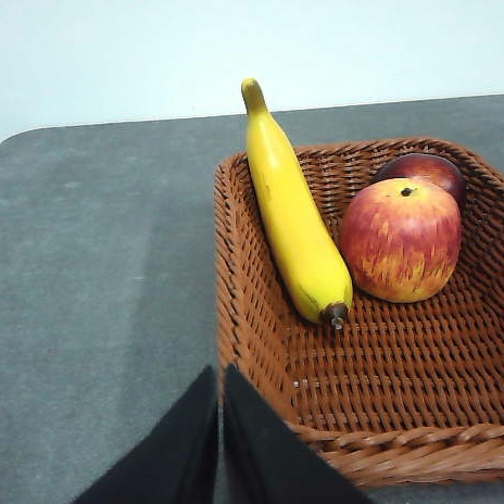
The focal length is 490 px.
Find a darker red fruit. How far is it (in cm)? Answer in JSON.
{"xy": [425, 167], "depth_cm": 33.5}
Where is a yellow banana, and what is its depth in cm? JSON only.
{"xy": [294, 217], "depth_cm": 31.6}
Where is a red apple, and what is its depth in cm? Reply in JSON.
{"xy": [400, 240], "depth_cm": 27.7}
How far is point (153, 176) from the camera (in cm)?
52.8
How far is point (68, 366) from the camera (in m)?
0.292
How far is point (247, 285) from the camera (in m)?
0.261
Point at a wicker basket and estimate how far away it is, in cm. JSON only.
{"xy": [387, 436], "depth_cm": 17.5}
